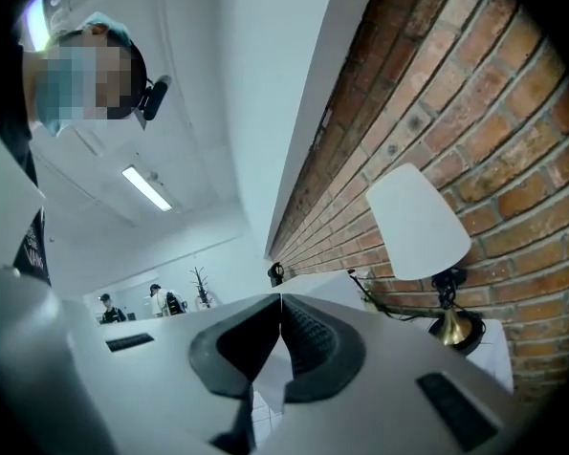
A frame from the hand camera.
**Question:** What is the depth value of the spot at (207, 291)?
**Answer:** Approximately 274.9 centimeters

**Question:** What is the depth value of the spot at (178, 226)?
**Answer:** Approximately 300.8 centimeters

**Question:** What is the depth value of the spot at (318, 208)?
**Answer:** Approximately 70.3 centimeters

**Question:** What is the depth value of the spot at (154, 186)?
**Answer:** Approximately 190.7 centimeters

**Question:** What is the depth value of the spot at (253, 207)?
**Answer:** Approximately 170.3 centimeters

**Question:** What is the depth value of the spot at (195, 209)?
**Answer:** Approximately 316.1 centimeters

